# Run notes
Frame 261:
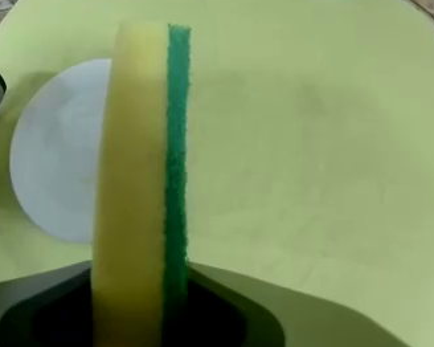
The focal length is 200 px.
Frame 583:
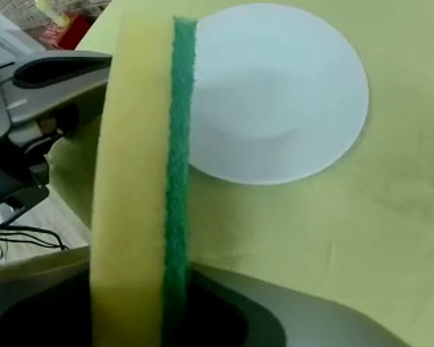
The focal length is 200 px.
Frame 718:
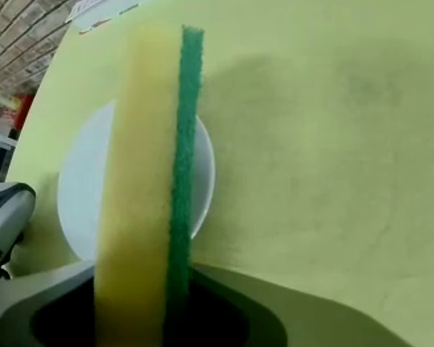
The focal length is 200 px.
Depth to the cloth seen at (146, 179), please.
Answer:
Approx. 6.7 cm
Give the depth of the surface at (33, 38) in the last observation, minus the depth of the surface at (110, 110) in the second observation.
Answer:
33.4 cm
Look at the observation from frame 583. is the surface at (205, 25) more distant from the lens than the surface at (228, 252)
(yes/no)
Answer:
Yes
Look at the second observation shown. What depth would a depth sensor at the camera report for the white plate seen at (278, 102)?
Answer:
Approx. 13.7 cm
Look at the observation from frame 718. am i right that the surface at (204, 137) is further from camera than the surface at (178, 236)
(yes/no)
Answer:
Yes
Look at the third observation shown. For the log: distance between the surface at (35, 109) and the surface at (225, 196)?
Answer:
Approx. 33.0 cm
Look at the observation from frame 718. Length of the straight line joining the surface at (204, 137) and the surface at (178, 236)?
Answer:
Approx. 8.2 cm
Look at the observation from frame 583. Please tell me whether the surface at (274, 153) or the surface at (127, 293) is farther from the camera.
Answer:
The surface at (274, 153)
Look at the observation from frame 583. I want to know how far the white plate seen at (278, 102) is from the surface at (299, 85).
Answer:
Approx. 2.1 cm
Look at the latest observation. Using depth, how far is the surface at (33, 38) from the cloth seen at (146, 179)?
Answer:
Approx. 81.1 cm
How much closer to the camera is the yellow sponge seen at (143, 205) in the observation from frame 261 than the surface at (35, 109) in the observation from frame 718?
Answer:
15.6 cm
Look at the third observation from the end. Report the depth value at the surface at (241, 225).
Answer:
Approx. 14.6 cm
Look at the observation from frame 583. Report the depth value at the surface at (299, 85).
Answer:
Approx. 13.7 cm
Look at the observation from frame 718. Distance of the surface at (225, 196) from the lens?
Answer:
Approx. 13.5 cm
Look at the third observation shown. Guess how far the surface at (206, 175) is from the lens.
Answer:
Approx. 12.9 cm
